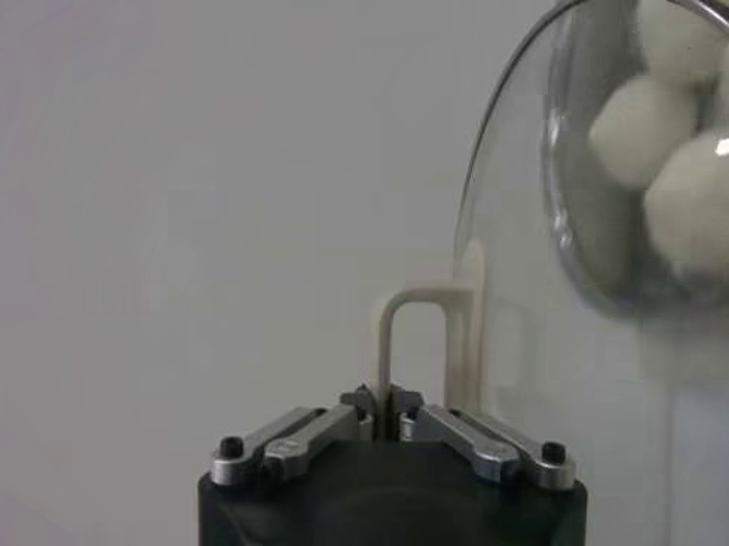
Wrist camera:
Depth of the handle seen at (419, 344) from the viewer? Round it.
55cm
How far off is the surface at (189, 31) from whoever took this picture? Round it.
55cm
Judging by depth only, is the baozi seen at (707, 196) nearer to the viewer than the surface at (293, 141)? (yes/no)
yes
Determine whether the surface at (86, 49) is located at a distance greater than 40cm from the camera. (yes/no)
yes
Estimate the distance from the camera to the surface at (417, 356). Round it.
55cm
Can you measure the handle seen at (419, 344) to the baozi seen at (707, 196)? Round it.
35cm
